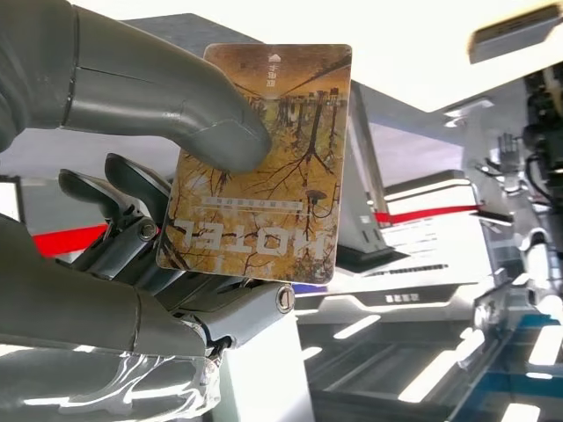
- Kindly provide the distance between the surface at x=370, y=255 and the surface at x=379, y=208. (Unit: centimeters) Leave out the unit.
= 68.4
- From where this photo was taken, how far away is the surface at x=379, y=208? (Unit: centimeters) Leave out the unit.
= 206.0
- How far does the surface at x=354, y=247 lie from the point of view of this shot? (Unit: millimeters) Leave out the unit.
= 1438
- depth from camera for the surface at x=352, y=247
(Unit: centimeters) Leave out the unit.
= 144.1
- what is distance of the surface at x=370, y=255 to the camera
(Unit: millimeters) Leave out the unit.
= 1425
